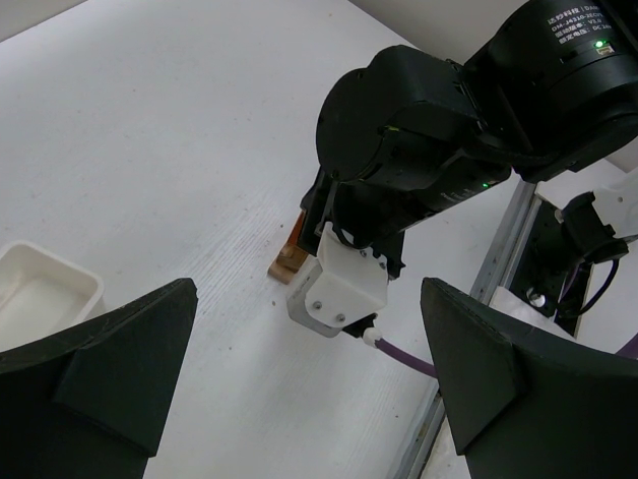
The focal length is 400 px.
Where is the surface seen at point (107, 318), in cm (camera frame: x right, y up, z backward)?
(-5.5, -2.1, -10.3)

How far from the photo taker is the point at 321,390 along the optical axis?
0.44 m

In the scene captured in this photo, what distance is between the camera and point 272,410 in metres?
0.42

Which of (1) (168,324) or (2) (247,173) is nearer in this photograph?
(1) (168,324)

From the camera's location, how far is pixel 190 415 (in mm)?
393

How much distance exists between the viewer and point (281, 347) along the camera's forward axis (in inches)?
17.55

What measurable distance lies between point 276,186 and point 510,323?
0.46 meters

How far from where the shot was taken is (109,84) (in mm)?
533

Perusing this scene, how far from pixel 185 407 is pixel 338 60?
571 millimetres

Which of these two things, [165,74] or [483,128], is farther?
[165,74]

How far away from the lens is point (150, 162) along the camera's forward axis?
50.1cm

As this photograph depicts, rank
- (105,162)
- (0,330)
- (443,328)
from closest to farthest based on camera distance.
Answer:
(443,328) → (0,330) → (105,162)

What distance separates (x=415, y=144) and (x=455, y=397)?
13.0cm

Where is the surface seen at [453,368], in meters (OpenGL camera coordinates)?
(0.038, -0.036, -0.110)

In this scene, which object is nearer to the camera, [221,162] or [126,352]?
[126,352]

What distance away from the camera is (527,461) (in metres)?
0.07

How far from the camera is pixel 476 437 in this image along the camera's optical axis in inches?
3.69

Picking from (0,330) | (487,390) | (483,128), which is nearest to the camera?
(487,390)

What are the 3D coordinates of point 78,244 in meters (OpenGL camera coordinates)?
(-0.265, -0.006, -0.435)

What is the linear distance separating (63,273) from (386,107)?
1.167 feet

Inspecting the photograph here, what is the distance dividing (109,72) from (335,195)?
434mm

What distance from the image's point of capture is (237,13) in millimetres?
655

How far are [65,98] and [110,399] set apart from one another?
0.55m
